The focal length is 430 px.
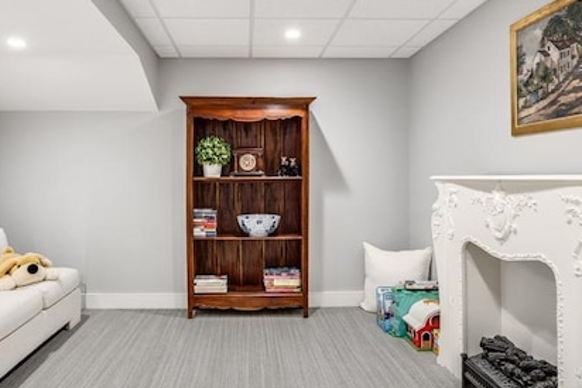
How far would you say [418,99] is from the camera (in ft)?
13.7

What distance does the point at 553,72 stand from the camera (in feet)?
7.91

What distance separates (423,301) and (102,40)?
3104mm

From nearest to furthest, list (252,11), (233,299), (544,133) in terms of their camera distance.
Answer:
(544,133), (252,11), (233,299)

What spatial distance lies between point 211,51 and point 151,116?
87 centimetres

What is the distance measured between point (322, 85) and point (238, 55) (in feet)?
2.94

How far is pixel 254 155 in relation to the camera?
4.10m

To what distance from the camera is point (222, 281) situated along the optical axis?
3953 millimetres

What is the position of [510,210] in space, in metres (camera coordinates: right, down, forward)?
(1.15, 0.08, 2.36)

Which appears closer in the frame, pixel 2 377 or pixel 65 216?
pixel 2 377

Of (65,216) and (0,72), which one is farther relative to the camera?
(65,216)

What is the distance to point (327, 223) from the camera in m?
4.36

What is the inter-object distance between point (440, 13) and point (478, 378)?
2466 millimetres

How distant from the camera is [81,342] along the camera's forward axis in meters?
3.30

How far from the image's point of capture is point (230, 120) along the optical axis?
417 cm

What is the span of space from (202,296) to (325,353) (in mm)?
1285

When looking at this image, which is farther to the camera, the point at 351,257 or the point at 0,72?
the point at 351,257

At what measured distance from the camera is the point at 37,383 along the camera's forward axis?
263 centimetres

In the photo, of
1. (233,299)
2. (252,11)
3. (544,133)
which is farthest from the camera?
(233,299)

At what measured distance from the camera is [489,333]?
2.91 m

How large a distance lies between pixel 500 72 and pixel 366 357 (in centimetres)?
216

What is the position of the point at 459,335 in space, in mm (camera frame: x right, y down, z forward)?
(1066, 900, 2875)

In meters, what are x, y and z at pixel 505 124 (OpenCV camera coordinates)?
(1.38, -0.46, 2.91)
